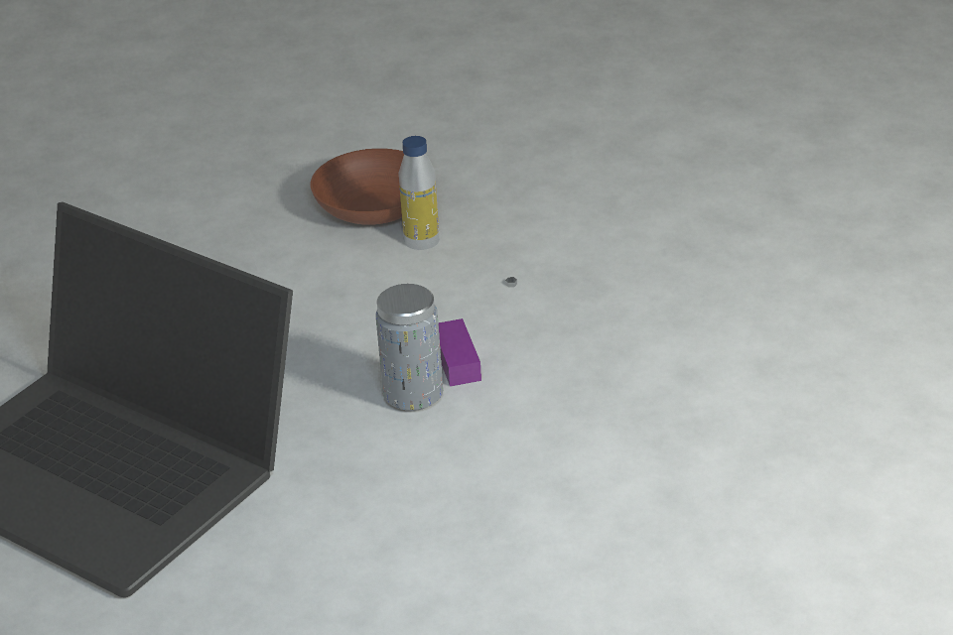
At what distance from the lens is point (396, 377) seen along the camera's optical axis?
2.169m

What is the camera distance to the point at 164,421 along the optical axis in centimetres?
218.1

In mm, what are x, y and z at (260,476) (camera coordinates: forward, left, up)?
(2098, 233, -172)

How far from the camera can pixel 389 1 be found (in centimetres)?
305.8

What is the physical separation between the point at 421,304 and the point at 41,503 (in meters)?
0.462

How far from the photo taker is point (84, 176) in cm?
266.2

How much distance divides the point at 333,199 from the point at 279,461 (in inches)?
20.77

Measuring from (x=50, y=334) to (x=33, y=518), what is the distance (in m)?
0.277

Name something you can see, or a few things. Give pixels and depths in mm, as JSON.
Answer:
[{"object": "jar", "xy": [409, 346], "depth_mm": 2141}, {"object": "block", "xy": [458, 353], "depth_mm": 2238}]

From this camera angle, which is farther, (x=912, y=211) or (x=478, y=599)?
(x=912, y=211)

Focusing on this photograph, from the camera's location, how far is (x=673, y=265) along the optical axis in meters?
2.414

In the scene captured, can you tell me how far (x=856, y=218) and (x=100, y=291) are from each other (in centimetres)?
95.9

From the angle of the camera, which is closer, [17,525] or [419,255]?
[17,525]

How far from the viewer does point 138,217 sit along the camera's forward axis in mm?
2566

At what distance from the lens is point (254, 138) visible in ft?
8.937

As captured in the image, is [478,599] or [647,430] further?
[647,430]

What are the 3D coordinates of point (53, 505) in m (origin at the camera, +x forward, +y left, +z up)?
(2.075, 0.453, -0.201)

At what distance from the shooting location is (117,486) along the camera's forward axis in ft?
6.871
